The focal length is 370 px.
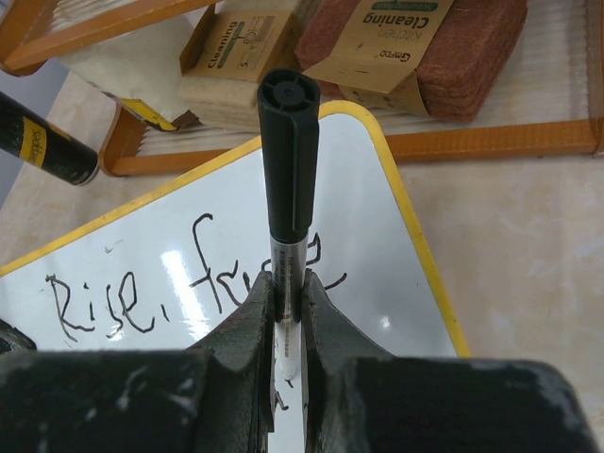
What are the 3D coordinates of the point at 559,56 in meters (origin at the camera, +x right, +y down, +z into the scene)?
(0.193, -0.130, 0.275)

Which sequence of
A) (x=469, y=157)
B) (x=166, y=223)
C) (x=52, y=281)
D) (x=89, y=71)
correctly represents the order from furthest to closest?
(x=89, y=71) → (x=469, y=157) → (x=52, y=281) → (x=166, y=223)

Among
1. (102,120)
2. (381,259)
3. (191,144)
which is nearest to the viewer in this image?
(381,259)

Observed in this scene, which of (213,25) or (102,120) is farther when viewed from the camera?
(102,120)

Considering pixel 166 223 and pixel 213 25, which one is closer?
pixel 166 223

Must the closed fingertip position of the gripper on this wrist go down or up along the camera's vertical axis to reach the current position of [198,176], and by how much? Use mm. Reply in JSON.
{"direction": "up", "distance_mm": 48}

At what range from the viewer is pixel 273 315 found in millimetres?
115

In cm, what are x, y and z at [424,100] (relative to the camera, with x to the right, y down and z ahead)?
(8.7, -9.2, 26.3)

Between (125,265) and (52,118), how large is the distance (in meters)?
0.568

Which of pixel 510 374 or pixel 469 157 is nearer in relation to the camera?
pixel 510 374

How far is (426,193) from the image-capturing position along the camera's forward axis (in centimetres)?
28.4

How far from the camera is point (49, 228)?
502 millimetres

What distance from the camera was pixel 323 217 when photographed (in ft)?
0.578

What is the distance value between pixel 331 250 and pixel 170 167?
0.920ft

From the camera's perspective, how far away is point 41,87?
0.667 m

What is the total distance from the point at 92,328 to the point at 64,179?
336mm

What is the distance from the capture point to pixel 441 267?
260mm

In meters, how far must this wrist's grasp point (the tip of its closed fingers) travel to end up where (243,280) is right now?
0.054

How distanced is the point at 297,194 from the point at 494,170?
9.10 inches

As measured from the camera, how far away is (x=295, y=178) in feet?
0.270

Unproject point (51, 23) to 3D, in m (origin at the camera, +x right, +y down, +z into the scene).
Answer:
(-0.240, -0.198, 0.350)

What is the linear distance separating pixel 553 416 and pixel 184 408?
0.111ft

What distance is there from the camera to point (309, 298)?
0.120 metres

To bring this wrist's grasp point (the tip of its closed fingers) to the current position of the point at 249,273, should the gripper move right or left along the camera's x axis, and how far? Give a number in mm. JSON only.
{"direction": "left", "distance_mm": 24}

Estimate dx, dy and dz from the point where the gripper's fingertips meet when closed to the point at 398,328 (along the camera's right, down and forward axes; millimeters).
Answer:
(50, 28, 29)

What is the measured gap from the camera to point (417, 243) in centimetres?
16.6

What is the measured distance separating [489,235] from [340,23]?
0.640 feet
